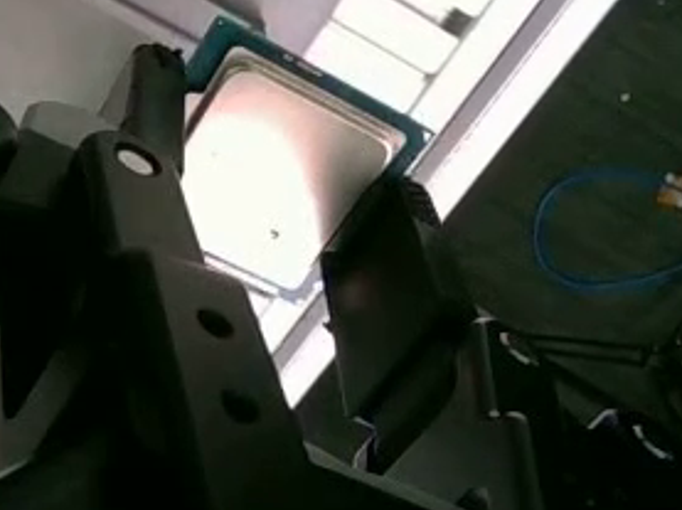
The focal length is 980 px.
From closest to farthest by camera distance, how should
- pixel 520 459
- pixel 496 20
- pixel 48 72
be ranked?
pixel 520 459 → pixel 48 72 → pixel 496 20

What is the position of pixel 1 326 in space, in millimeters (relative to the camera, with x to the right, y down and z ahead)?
(-39, 8, 108)

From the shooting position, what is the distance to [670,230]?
1446mm

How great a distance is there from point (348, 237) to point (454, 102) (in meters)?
0.200

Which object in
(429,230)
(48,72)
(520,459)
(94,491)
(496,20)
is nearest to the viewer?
(94,491)

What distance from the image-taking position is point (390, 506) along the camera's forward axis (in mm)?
88

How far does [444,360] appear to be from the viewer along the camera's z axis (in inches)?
4.99

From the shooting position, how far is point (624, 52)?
50.77 inches

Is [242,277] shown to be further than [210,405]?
Yes

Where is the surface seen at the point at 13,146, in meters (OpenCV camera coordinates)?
(-0.038, -0.013, 0.109)

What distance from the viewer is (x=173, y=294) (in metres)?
0.088

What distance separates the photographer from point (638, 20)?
126.7cm

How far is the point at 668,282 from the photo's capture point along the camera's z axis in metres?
1.491

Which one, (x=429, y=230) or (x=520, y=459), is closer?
(x=520, y=459)

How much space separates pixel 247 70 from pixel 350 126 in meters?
0.018

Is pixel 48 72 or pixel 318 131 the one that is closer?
pixel 318 131

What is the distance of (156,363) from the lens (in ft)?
0.266

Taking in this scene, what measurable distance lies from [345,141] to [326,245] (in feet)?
0.057

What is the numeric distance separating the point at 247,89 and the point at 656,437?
6.9cm

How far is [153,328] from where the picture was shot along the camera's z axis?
8.4 cm

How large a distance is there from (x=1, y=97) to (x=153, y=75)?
19.6 centimetres

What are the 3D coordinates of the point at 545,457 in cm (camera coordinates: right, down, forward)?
(2.0, 2.0, 10.2)

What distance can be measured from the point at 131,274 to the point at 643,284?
1.472 meters
